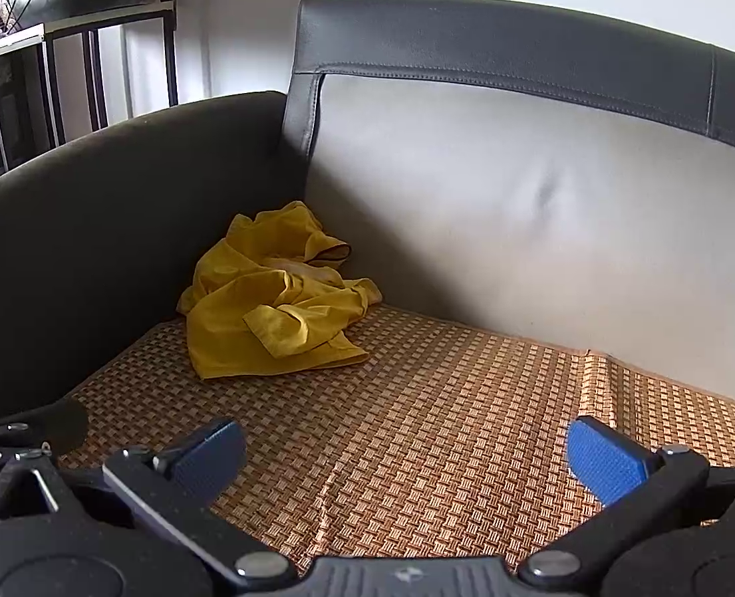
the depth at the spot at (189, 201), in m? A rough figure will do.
0.63 meters.

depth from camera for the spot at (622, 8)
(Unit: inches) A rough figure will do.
19 inches.

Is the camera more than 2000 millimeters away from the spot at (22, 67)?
No.

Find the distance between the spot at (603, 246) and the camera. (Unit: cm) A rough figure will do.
58 centimeters.

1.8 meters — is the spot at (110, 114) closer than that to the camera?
Yes.

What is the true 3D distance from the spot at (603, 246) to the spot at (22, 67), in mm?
1493 millimeters.

